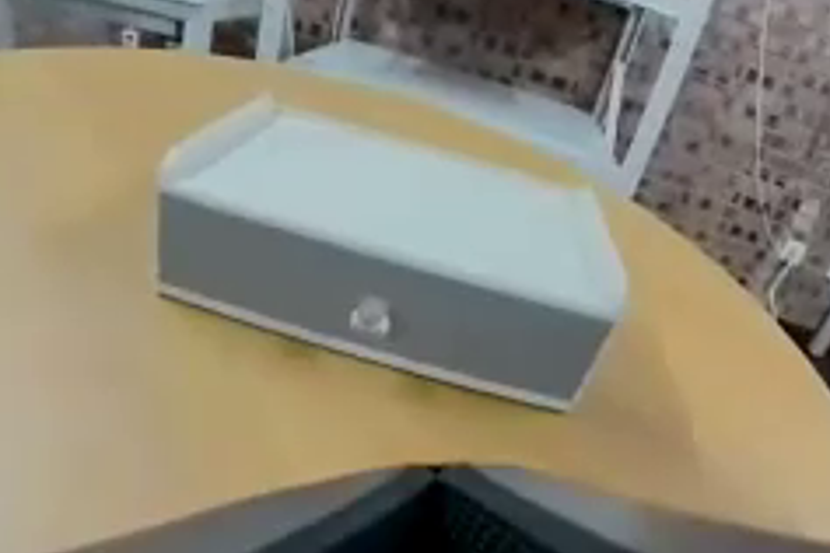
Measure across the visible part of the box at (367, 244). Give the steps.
Real span ~ 24.7 cm
Edge pixels: (159, 187), (621, 315)
Apparent span = sqrt((621 - 159)**2 + (315 - 187)**2) = 479 px
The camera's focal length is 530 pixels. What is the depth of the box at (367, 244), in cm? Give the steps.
Distance = focal length * real span / apparent span = 530 * 24.7 / 479 = 27.3 cm
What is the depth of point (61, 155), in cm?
38.7
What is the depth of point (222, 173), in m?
0.274
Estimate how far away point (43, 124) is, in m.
0.424
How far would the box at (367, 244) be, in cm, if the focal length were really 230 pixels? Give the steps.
Distance = focal length * real span / apparent span = 230 * 24.7 / 479 = 11.9 cm
